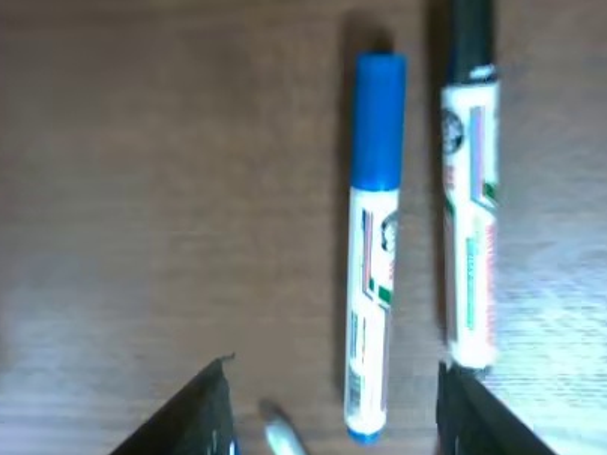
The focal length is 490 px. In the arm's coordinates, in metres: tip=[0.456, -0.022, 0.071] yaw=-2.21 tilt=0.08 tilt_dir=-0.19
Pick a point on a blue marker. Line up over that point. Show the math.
Blue marker: at (371, 245)
Where the gripper would land: (344, 249)
Offset right in the image ≈ 0.008 m
Offset up in the image ≈ 0.004 m
Image right, in the arm's axes = (cos(yaw), sin(yaw)) = (cos(-2.21), sin(-2.21)) = (-0.597, -0.803)
Image up, in the arm's axes = (-sin(yaw), cos(yaw)) = (0.803, -0.597)
Move = offset right · image right + offset up · image up = 0.008 · (-0.597, -0.803) + 0.004 · (0.803, -0.597) = (-0.002, -0.009) m
Target = tip + move = (0.456, -0.022) + (-0.002, -0.009) = (0.454, -0.031) m
Distance to move = √((-0.002)² + (-0.009)²) = 0.009 m
Lined up already (within 0.02 m)? 0.009 < 0.02, so yes
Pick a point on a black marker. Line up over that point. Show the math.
Black marker: at (469, 198)
Where the gripper would land: (344, 249)
Offset right in the image ≈ 0.037 m
Offset up in the image ≈ 0.019 m
Image right, in the arm's axes = (cos(yaw), sin(yaw)) = (cos(-2.21), sin(-2.21)) = (-0.597, -0.803)
Image up, in the arm's axes = (-sin(yaw), cos(yaw)) = (0.803, -0.597)
Move = offset right · image right + offset up · image up = 0.037 · (-0.597, -0.803) + 0.019 · (0.803, -0.597) = (-0.007, -0.041) m
Target = tip + move = (0.456, -0.022) + (-0.007, -0.041) = (0.449, -0.063) m
Distance to move = √((-0.007)² + (-0.041)²) = 0.042 m
Lined up already (within 0.02 m)? 0.042 ≥ 0.02, so no
